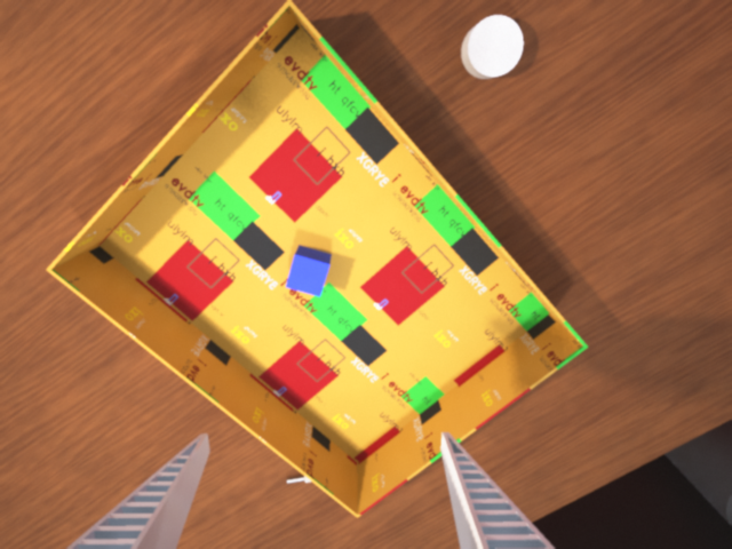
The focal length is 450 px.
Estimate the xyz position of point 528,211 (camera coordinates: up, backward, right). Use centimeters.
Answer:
(4.9, -34.8, 12.7)

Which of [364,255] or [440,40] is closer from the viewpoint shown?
[440,40]

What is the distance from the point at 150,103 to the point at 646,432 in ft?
1.664

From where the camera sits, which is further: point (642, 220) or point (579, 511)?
point (579, 511)

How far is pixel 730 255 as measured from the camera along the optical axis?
36.4cm

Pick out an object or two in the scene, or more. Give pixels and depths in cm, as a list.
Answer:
- cap (492,47): 29.1 cm
- bin (386,302): 36.6 cm
- cube (309,270): 32.7 cm

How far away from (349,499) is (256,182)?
0.266 m

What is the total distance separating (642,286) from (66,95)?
18.22 inches

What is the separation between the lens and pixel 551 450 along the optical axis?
0.424 m

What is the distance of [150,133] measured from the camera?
32.1cm

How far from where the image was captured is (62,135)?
0.320 meters

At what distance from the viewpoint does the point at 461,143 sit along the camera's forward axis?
33.0 centimetres

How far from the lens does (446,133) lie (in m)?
0.327

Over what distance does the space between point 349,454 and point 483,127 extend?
1.005ft

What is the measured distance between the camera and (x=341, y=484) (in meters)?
0.375

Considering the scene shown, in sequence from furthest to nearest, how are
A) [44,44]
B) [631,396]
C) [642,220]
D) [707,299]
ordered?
[631,396]
[707,299]
[642,220]
[44,44]

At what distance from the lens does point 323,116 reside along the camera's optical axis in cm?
31.8

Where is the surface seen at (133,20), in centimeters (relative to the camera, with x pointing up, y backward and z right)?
(17.0, -29.8, -15.5)
